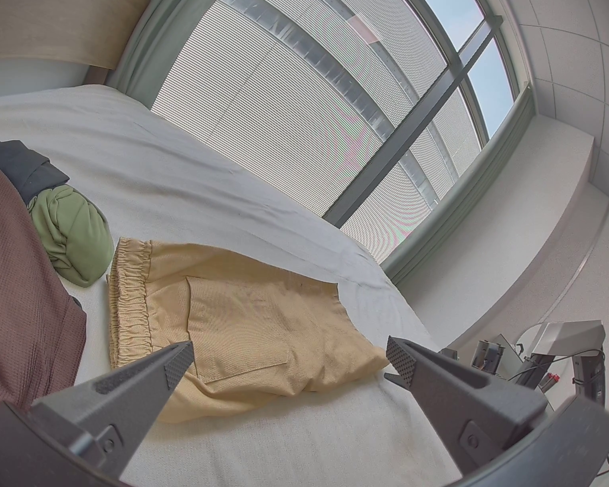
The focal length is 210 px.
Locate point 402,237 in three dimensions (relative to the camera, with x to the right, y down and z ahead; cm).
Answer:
(90.1, -5.4, 181.7)

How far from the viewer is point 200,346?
17.6cm

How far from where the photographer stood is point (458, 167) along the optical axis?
158.4 cm

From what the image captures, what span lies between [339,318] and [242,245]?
0.276m

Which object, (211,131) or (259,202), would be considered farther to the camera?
(211,131)

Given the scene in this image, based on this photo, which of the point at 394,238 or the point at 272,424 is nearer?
the point at 272,424

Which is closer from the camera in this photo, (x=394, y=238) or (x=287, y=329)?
(x=287, y=329)

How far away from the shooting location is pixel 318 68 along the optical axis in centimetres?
94.1

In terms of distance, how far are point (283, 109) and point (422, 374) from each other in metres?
1.262

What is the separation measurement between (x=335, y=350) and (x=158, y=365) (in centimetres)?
30.7

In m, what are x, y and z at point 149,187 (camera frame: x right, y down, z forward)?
(-0.303, -0.112, 0.334)

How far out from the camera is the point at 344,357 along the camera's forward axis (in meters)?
0.311

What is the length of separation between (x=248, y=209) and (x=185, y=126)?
2.475 ft

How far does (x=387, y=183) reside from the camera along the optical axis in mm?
1451

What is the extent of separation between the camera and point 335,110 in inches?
44.17

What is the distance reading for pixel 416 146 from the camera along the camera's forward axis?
1.350m

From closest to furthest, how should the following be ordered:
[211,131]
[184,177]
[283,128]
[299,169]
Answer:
[184,177], [211,131], [283,128], [299,169]

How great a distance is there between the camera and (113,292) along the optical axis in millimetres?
132

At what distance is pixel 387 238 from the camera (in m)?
1.763

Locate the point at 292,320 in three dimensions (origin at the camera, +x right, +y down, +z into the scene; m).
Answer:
(-0.018, 0.122, 0.319)

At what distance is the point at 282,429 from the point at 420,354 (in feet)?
0.723

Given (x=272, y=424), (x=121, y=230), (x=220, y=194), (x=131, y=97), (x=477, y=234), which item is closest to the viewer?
(x=272, y=424)

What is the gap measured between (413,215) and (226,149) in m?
1.563
